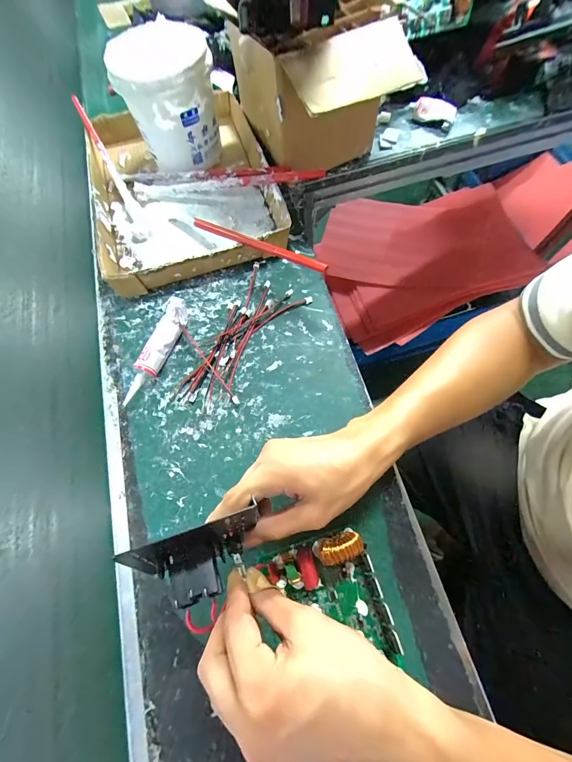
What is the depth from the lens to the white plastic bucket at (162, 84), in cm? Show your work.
Edges: (158, 15), (209, 168)
Real size across the line of sight ≈ 21.7 cm
Size in pixels = √((209 - 158)² + (168 - 15)²) = 161 px
Focal length ≈ 310 px
Distance from the camera = focal length · real size / size in pixels = 310 · 21.7 / 161 = 41.8 cm
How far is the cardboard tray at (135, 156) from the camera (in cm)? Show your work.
Edges: (98, 264), (286, 204)
Real size across the line of sight ≈ 27.7 cm
Size in pixels = √((286 - 98)² + (264 - 204)²) = 197 px
Distance from the camera = focal length · real size / size in pixels = 310 · 27.7 / 197 = 43.6 cm
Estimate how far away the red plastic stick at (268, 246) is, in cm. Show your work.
Edges: (194, 223), (326, 269)
Real size across the line of sight ≈ 16.1 cm
Size in pixels = √((326 - 194)² + (269 - 223)²) = 140 px
Distance from the camera = focal length · real size / size in pixels = 310 · 16.1 / 140 = 35.6 cm
